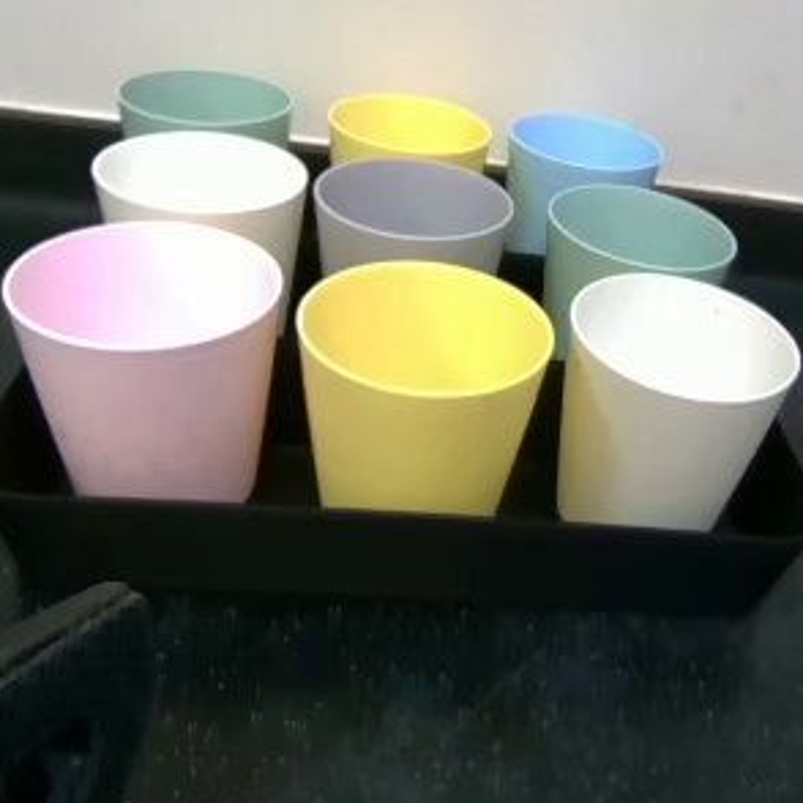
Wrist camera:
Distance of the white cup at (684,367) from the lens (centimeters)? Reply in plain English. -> Measured from the camera, the white cup at (684,367) is 30.6 centimeters away.
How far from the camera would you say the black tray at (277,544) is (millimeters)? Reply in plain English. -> Looking through the camera, the black tray at (277,544) is about 264 millimeters away.
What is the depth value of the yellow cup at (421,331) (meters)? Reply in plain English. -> From the lens, the yellow cup at (421,331) is about 0.291 meters away.
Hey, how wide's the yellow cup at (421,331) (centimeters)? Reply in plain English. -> Edge to edge, the yellow cup at (421,331) spans 6.5 centimeters.
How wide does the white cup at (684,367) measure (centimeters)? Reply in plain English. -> The estimated width of the white cup at (684,367) is 6.3 centimeters.
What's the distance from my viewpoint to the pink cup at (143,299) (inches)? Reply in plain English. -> In camera coordinates, the pink cup at (143,299) has a depth of 11.2 inches.
